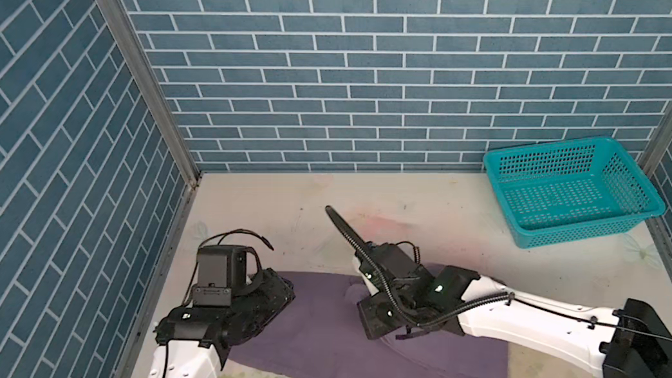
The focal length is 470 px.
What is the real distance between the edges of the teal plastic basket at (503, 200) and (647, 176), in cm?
33.2
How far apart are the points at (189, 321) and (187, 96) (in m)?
0.71
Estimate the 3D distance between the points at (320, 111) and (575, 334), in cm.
81.3
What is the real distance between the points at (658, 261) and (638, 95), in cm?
38.3
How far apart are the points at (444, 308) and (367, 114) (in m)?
0.66
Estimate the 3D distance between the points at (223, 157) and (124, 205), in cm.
30.4
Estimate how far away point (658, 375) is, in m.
0.51
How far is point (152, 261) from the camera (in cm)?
110.3
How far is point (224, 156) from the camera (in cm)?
123.3
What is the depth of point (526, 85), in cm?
106.3
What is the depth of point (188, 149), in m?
1.21
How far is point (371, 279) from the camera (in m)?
0.66
